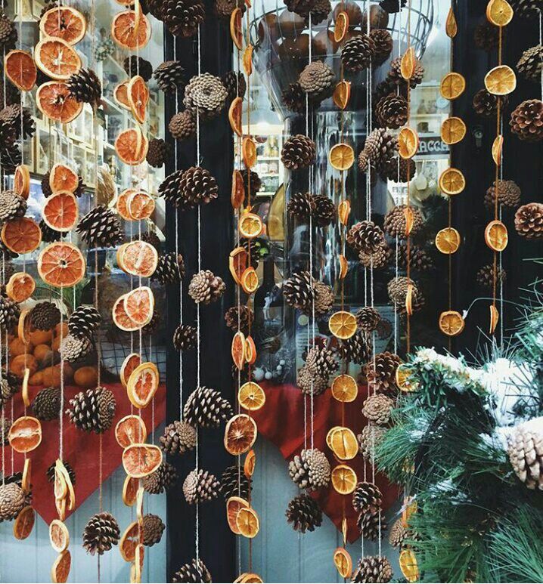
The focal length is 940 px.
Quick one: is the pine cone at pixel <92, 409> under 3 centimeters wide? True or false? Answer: false
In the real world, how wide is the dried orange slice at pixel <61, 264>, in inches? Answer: 2.8 inches
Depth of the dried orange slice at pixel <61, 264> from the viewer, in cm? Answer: 138.2 centimeters
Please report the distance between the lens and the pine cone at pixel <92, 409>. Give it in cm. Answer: 142.1 centimeters
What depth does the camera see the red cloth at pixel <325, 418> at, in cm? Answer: 166.2 centimeters
